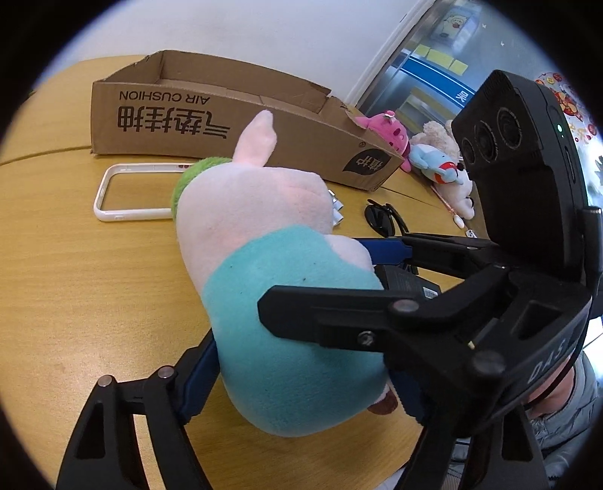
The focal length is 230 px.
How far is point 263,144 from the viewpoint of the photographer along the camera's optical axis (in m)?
0.126

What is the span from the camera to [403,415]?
165 millimetres

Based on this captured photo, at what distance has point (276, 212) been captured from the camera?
0.343 ft

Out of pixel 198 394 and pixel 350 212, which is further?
pixel 350 212

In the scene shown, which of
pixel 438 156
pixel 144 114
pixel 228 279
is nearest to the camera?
pixel 228 279

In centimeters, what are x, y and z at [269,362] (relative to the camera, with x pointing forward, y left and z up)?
(7.5, 1.2, -3.5)

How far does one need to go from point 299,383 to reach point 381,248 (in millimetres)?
103

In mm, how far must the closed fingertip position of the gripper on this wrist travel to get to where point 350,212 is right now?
213

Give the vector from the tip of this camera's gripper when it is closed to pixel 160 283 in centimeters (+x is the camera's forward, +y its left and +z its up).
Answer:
(1.0, 10.0, 1.9)

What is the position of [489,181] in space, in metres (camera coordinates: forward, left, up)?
(0.093, -0.104, 0.044)

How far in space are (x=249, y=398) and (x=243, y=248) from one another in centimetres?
6.2

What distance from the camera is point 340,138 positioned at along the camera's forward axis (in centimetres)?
25.6

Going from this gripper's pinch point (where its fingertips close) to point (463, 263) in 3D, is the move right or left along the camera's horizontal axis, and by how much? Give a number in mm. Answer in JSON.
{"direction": "right", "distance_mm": 95}

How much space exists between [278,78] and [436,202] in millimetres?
553

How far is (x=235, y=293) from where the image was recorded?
8.6 cm

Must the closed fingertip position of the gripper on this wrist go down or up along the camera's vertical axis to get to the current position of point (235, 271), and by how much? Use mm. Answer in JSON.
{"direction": "up", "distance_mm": 30}

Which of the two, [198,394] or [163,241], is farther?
[163,241]

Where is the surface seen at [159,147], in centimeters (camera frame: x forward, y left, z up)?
(19.1, 15.4, 12.2)

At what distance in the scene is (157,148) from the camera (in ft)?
0.628

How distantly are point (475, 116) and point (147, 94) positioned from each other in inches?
10.00

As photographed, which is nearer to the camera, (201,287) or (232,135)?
(201,287)

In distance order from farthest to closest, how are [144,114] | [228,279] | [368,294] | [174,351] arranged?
1. [144,114]
2. [174,351]
3. [228,279]
4. [368,294]

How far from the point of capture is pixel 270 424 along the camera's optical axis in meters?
0.075

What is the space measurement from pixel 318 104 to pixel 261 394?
2.074 feet

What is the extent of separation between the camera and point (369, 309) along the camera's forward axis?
0.060m

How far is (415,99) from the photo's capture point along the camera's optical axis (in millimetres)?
778

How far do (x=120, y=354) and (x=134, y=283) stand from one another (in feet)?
0.168
